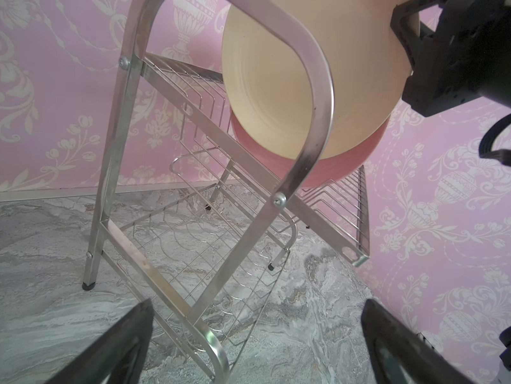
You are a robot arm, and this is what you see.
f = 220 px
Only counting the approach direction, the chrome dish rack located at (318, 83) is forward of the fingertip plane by 0.068 meters.
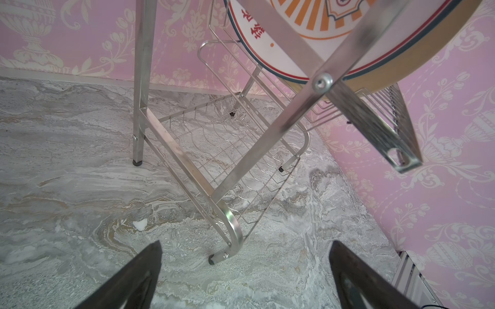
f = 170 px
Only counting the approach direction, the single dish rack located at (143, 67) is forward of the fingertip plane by 0.154 meters.
